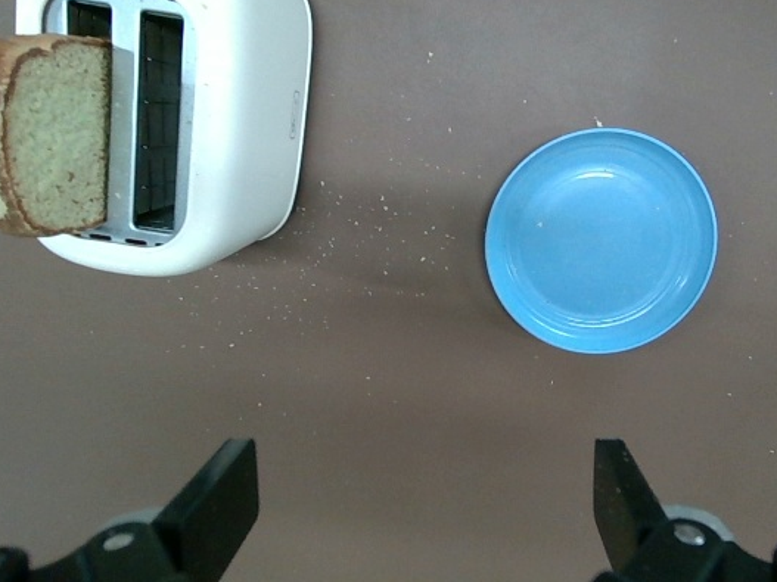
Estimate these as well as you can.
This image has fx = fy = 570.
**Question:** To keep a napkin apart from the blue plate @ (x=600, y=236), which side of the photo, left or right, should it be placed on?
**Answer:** Left

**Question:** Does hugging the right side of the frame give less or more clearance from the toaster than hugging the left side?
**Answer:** More

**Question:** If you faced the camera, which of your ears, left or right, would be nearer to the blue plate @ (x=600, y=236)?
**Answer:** Left

